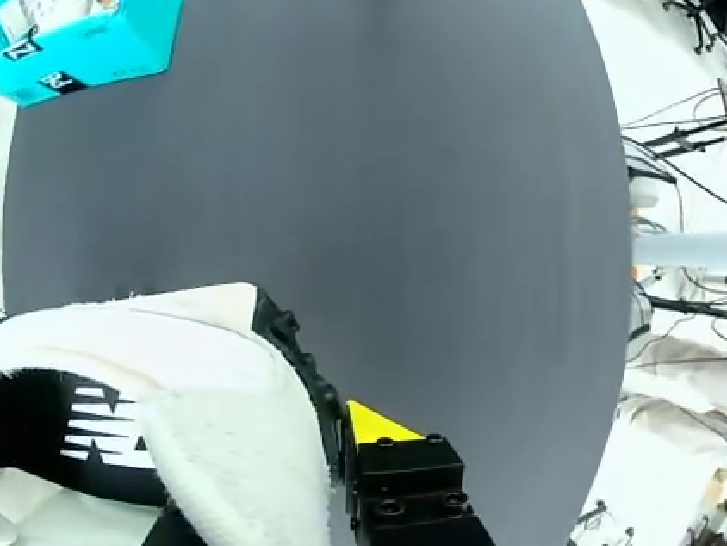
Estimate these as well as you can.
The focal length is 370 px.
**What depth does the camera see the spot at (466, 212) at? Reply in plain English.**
That's 42.6 cm.

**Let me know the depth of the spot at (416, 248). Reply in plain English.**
Approximately 42.0 cm.

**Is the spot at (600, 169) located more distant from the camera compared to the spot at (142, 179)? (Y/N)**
Y

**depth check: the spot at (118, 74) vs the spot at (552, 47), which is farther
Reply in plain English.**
Looks like the spot at (552, 47).

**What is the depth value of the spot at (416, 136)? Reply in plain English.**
It's 41.6 cm away.

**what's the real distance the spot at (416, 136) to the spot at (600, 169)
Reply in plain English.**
Straight line: 30.0 cm.

